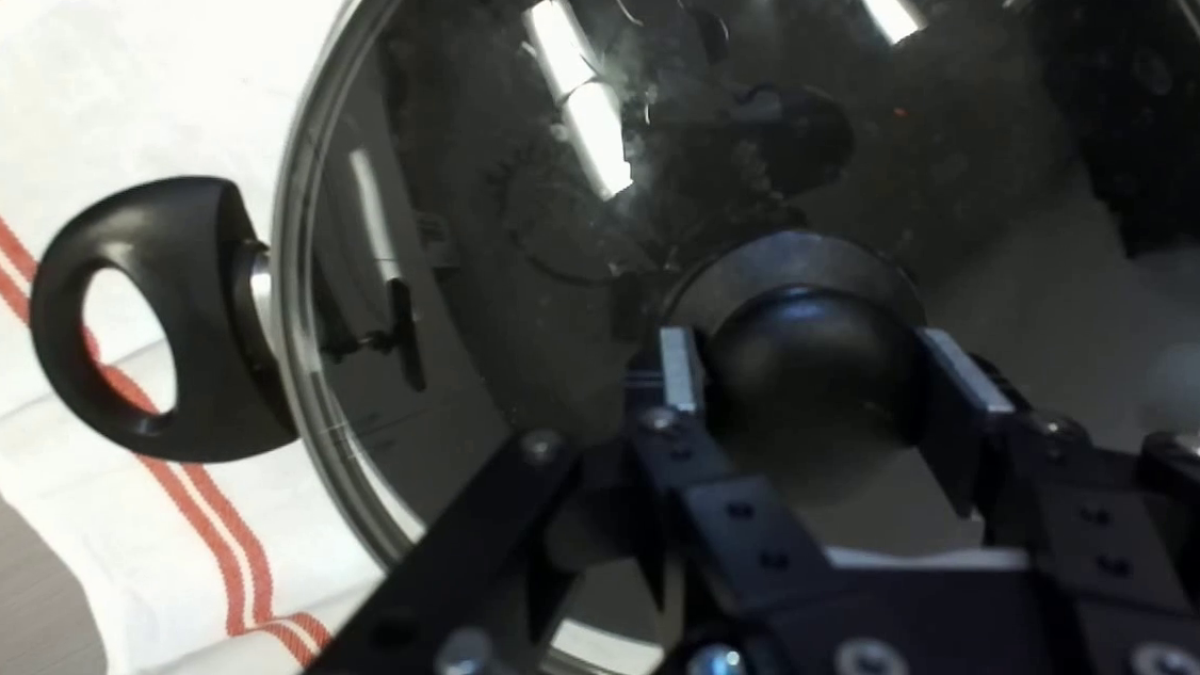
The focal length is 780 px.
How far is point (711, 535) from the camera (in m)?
0.093
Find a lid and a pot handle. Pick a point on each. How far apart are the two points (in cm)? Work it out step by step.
Lid: pixel (986, 174), depth ≈ 19.2 cm
Pot handle: pixel (175, 324), depth ≈ 21.2 cm
Offset in the image plane ≈ 21.5 cm
Depth offset = 21.2 - 19.2 = 2.0 cm
Straight-line distance = √(offset in the image plane² + depth offset²) = √(21.5² + 2.0²) = 21.6 cm
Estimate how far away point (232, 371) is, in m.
0.217
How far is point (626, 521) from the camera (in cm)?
11.7
